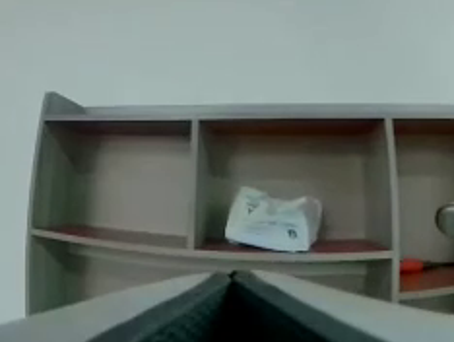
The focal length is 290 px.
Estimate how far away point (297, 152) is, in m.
0.564
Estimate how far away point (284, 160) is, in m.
0.564
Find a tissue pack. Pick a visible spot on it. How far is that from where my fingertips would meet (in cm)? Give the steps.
Where the fingertips would meet: at (253, 269), depth ≈ 11.0 cm
Tissue pack: at (272, 218), depth ≈ 44.3 cm
Forward = object depth - fingertip depth = 44.3 - 11.0 = 33.3 cm
Right of the fingertips ≈ 5.3 cm
Down from the fingertips ≈ 7.7 cm
Straight-line distance = sqrt(forward^2 + right^2 + down^2) = sqrt(33.3^2 + 5.3^2 + 7.7^2) = 34.6 cm
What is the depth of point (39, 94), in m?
0.666
